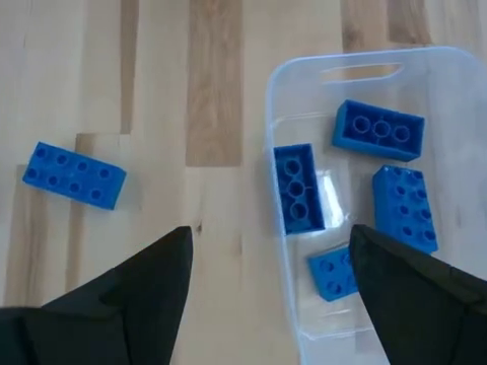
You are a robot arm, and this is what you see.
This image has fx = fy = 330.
grip width for the blue block at (72, 175)	30 mm
the blue block at (72, 175) major axis length	64 mm
the blue block at (72, 175) depth value	232 mm
